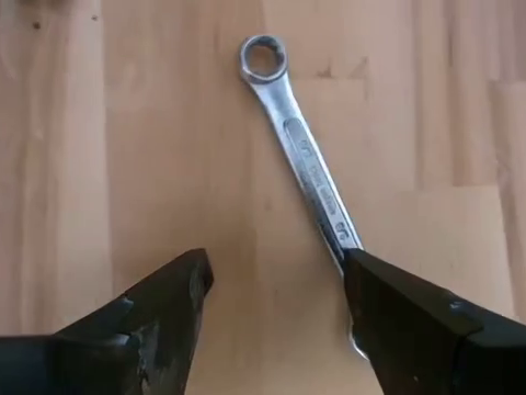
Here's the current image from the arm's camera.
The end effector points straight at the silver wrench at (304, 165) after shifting 0.8 cm right and 3.0 cm up.
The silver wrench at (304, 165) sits 10.4 cm from the camera.
